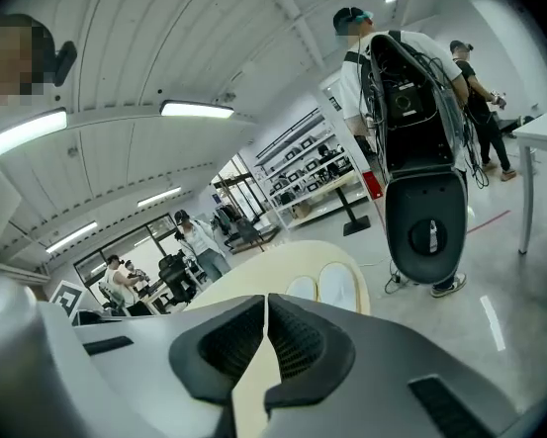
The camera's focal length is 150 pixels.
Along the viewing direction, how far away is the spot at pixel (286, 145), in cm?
323.3
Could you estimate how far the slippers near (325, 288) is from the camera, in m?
0.372
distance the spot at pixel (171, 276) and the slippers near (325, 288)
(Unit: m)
2.641
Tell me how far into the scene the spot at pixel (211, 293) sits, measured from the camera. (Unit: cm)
82.9
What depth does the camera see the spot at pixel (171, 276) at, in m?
2.096
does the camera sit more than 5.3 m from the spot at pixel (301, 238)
no
